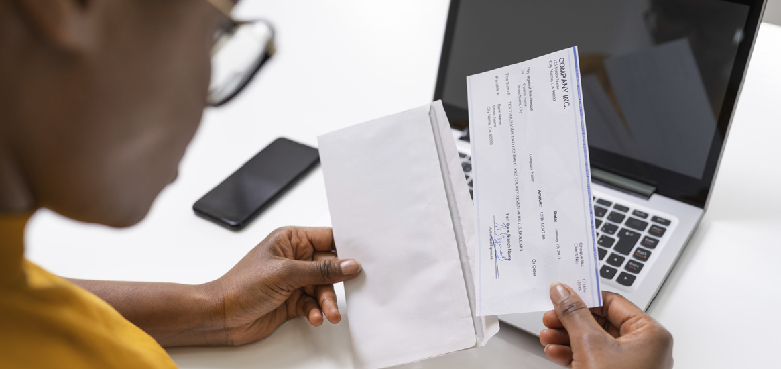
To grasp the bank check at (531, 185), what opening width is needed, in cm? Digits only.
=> 9.1
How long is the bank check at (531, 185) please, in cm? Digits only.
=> 19.6
